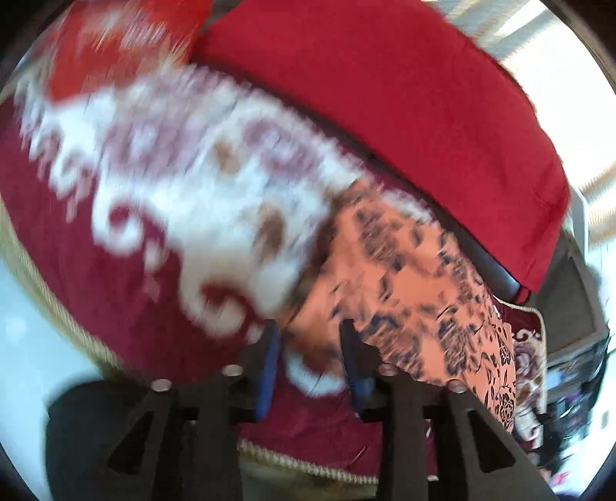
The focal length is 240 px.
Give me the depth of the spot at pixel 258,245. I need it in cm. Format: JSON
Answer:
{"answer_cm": 20.9}
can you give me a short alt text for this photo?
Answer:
gripper over orange patterned cloth on floral fabric
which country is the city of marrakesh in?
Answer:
marrakesh is in morocco.
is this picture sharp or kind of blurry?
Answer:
it's pretty blurry, especially toward the edges.
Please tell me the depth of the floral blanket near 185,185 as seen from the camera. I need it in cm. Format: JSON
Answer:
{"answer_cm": 19.3}
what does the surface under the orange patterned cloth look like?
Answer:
it's a dark red fabric with a pale floral and scroll pattern.
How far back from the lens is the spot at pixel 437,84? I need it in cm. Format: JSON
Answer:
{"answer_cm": 38.1}
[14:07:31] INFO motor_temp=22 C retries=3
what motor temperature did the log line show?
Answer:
the log line showed a motor temperature of 22 c.
